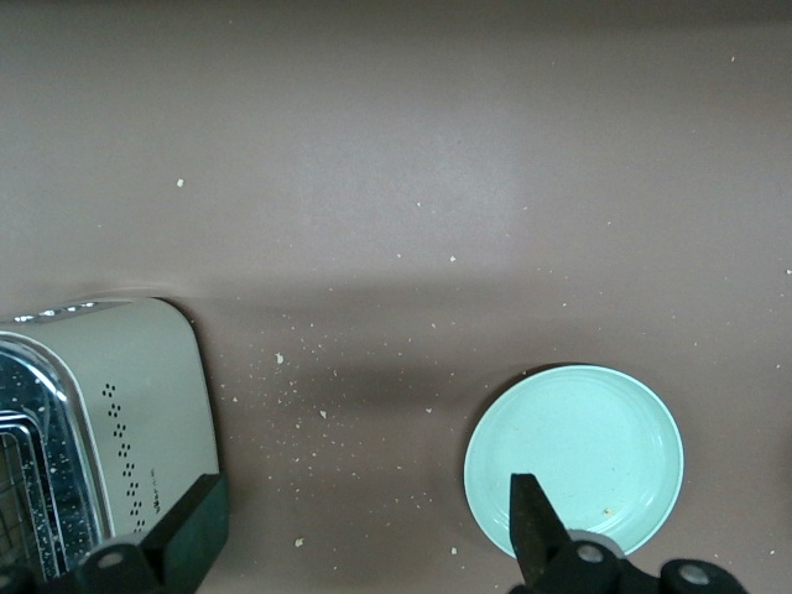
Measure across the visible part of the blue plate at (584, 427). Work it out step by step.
Real size ≈ 19.8 cm
Opposite edges: (465, 461), (681, 457)
Size in pixels = √((681 - 465)² + (461 - 457)²) = 216 px
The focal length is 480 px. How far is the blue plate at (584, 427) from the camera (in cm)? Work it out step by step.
Depth = focal length · real size / size in pixels = 480 · 19.8 / 216 = 44.0 cm
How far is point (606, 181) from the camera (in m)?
0.419
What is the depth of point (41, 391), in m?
0.256
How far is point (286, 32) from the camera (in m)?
0.402
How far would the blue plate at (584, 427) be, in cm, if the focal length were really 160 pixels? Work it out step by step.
Depth = focal length · real size / size in pixels = 160 · 19.8 / 216 = 14.7 cm
